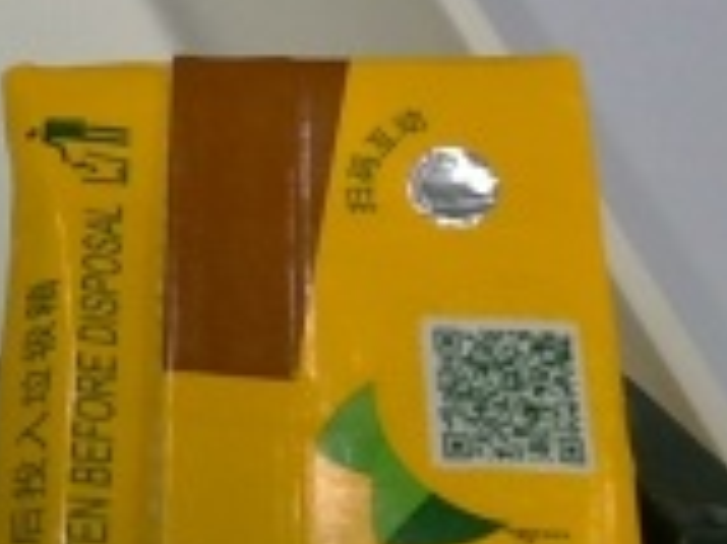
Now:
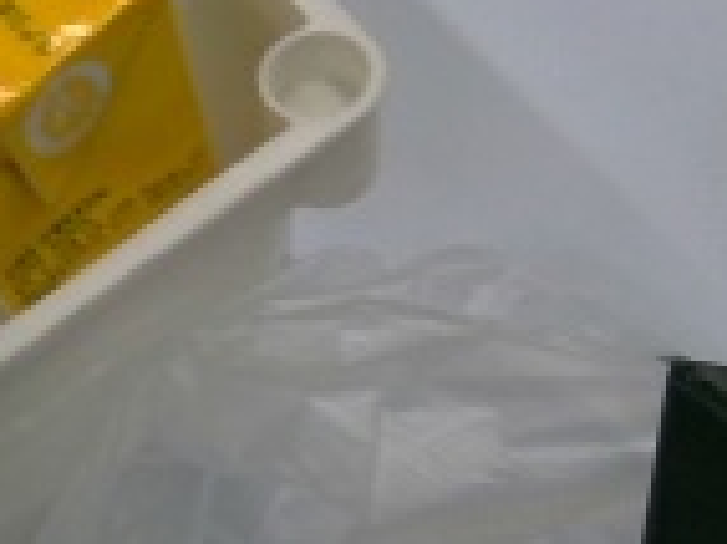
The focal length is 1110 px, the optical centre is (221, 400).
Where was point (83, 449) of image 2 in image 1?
out of view
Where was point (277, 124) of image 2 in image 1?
out of view
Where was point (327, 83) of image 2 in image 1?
out of view
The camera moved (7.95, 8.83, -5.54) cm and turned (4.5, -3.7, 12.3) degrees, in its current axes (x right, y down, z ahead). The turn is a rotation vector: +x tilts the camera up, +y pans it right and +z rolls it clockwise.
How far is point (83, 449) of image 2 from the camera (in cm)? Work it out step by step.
Same point in image 1: out of view, so can't triangulate
Depth ~ 18.1 cm
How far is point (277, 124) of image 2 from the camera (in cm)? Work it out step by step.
Same point in image 1: out of view, so can't triangulate
Depth ~ 16.6 cm
